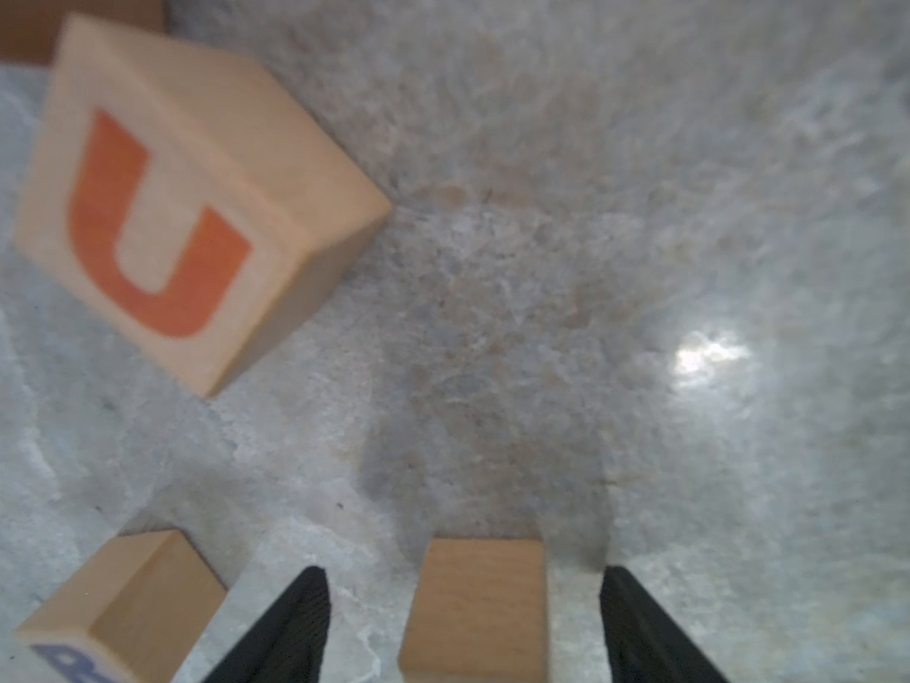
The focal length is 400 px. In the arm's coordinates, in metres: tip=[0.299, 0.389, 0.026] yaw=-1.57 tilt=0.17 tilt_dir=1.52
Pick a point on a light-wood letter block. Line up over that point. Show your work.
Light-wood letter block: pixel (477, 608)
Where the gripper would land: (474, 587)
Gap right in the image ≈ 0.001 m
Gap up in the image ≈ 0.004 m
Image right, in the arm's axes = (cos(yaw), sin(yaw)) = (cos(-1.57), sin(-1.57)) = (0.001, -1.000)
Image up, in the arm's axes = (-sin(yaw), cos(yaw)) = (1.000, 0.001)
Move = gap right * image right + gap up * image up = 0.001 * (0.001, -1.000) + 0.004 * (1.000, 0.001) = (0.004, -0.001) m
New position = tip + move = (0.299, 0.389) + (0.004, -0.001) = (0.303, 0.388) m
Length of the move = sqrt(0.004^2 + (-0.001)^2) = 0.004 m
Already lined up (within 0.02 m)? 0.004 < 0.02, so yes
